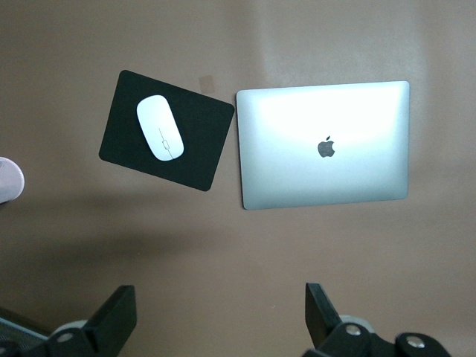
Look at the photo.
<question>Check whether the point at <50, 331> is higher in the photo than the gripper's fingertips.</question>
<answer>No.</answer>
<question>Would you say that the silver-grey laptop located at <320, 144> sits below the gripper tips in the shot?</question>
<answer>No.</answer>
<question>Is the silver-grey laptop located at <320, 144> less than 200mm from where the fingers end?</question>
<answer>No.</answer>
